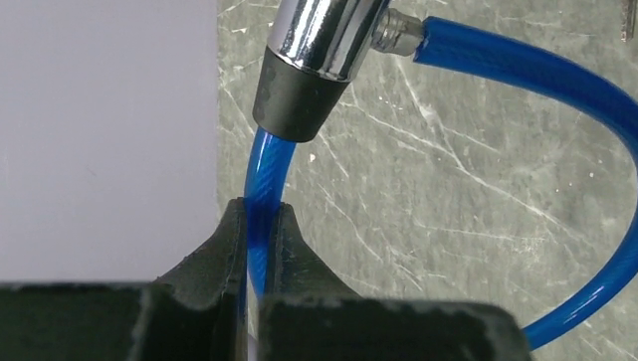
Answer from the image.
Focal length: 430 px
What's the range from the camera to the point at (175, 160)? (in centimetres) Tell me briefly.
The distance between the lens and the point at (175, 160) is 72.8 centimetres.

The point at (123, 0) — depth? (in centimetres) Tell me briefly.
Seen from the camera, the point at (123, 0) lies at a depth of 62.5 centimetres.

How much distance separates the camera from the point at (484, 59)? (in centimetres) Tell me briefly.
From where the picture was taken, the point at (484, 59) is about 10.8 centimetres away.

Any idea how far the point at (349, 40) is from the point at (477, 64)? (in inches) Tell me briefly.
The Euclidean distance from the point at (349, 40) to the point at (477, 64) measures 1.3 inches.

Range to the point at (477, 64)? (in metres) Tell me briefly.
From the lens, the point at (477, 64) is about 0.108 metres away.

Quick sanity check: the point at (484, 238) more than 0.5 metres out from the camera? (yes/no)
No.

